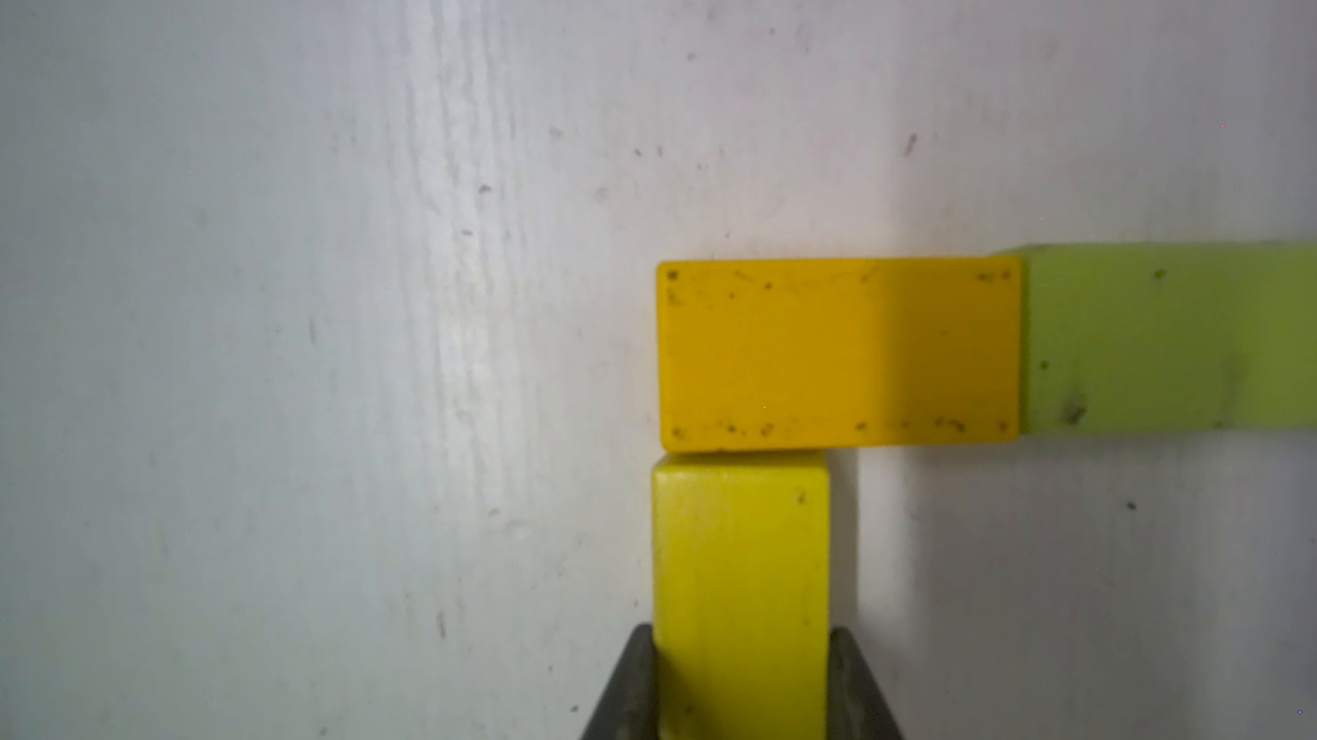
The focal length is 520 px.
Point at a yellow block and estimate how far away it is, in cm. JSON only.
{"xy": [742, 522], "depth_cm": 8.3}
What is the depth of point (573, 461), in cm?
9.8
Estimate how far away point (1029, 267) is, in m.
0.085
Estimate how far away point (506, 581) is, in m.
0.098
